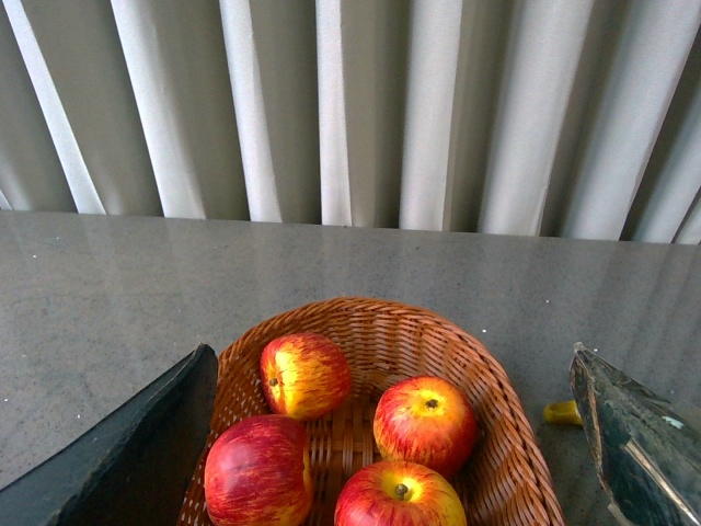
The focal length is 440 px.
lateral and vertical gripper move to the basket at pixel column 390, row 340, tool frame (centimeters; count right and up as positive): (2.9, -18.5)
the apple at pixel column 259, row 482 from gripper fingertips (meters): 0.173
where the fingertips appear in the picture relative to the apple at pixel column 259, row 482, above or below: above
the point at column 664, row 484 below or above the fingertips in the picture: below
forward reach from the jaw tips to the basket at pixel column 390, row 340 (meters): 0.235
